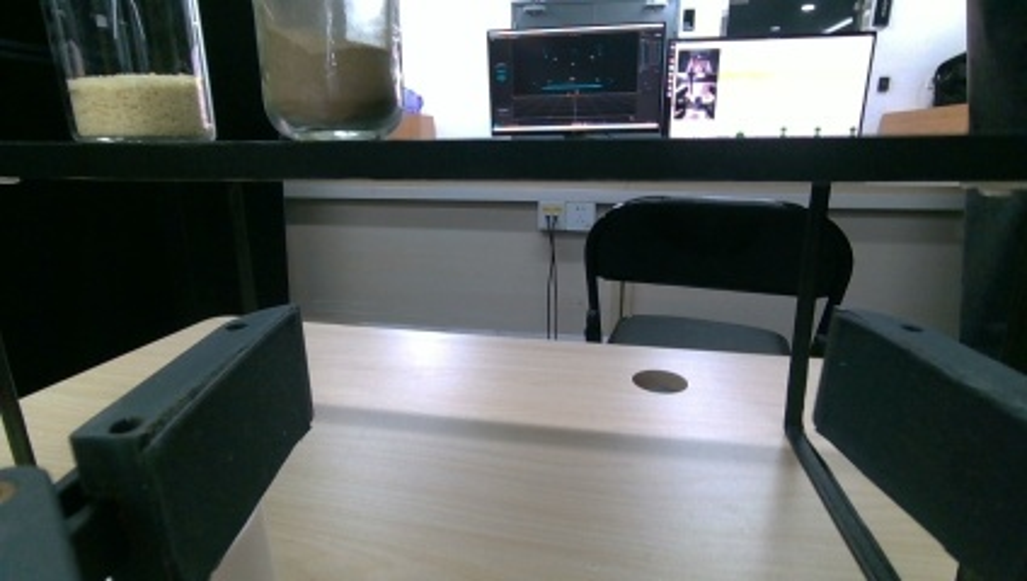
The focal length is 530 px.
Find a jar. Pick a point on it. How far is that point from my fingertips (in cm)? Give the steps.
Where the fingertips would meet: at (553, 319), depth ≈ 11.2 cm
Jar: at (325, 39), depth ≈ 20.2 cm
Forward = object depth - fingertip depth = 20.2 - 11.2 = 9.0 cm
Right of the fingertips ≈ -8.1 cm
Down from the fingertips ≈ -10.2 cm
Total distance = sqrt(forward^2 + right^2 + down^2) = sqrt(9.0^2 + (-8.1)^2 + (-10.2)^2) = 15.8 cm
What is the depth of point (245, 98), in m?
1.349
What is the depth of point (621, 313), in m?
1.574
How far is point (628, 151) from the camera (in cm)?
18.6
